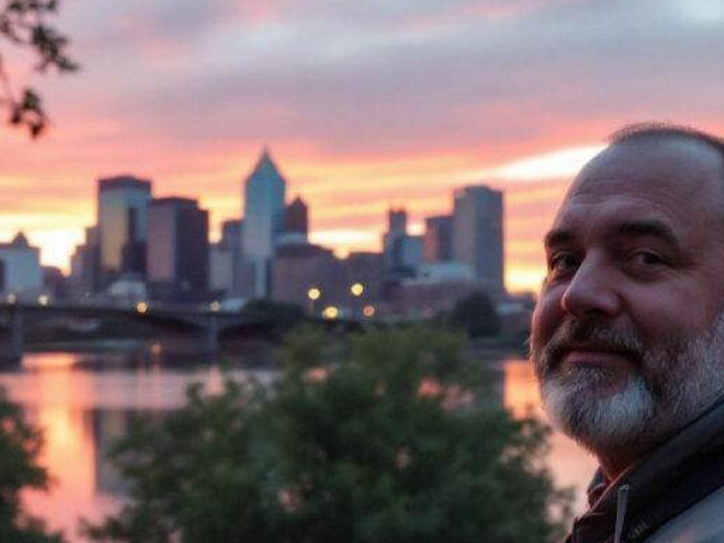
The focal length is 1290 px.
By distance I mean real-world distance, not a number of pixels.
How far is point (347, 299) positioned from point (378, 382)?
72.6ft

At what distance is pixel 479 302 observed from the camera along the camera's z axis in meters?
28.2

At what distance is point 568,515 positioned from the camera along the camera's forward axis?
15.2m

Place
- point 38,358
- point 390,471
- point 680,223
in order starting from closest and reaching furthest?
1. point 680,223
2. point 390,471
3. point 38,358

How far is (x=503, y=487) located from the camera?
13519 mm

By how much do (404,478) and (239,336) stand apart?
2608 cm

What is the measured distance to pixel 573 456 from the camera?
21358 mm

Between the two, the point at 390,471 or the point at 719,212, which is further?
the point at 390,471

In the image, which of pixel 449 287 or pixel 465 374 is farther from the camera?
pixel 449 287

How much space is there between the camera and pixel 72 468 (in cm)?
2540

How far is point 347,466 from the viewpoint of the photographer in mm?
11918

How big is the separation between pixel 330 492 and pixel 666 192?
421 inches

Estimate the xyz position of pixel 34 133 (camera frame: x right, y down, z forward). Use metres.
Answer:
(-1.32, -0.56, 5.21)

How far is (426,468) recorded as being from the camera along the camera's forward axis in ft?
42.1

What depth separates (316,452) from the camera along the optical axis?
1277 centimetres

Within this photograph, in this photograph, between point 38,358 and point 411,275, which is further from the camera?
point 38,358

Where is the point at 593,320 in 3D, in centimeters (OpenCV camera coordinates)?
(28, 6, 159)

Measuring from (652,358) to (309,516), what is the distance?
10769mm

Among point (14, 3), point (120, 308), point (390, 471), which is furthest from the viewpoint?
point (120, 308)

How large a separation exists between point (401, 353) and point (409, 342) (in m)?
0.35

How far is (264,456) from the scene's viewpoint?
1237cm

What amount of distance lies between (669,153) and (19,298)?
39.6m

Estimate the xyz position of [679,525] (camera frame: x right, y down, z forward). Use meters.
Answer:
(0.33, 0.26, 1.34)
